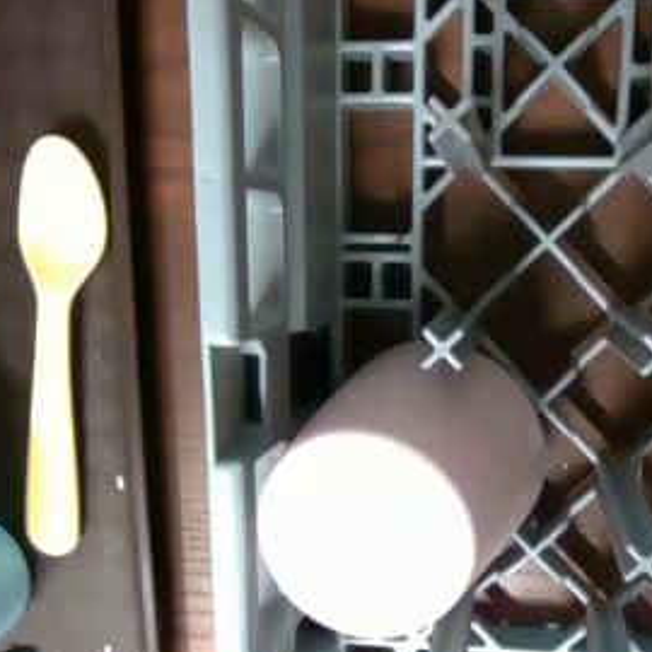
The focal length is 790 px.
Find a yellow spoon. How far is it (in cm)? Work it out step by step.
Position in the image: (59, 189)
Endpoints: (61, 138), (61, 554)
Apparent size = 554 − 138 = 416 px
True size ≈ 15.7 cm
Distance = focal length × true size / apparent size = 790 × 15.7 / 416 = 29.8 cm
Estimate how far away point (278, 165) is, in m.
0.214
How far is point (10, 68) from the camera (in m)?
0.280
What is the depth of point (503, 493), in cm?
21.4
